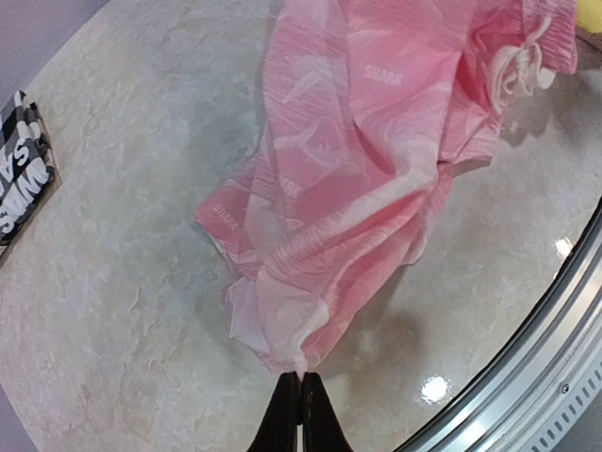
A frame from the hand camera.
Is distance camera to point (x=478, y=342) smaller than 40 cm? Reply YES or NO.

YES

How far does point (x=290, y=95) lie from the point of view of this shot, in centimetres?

approx. 20.2 cm

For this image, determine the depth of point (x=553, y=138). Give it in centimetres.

approx. 25.4 cm

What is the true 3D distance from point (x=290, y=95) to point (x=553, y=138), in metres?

approx. 0.277 m

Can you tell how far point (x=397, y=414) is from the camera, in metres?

approx. 0.231 m

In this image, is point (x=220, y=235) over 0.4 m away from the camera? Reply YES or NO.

NO

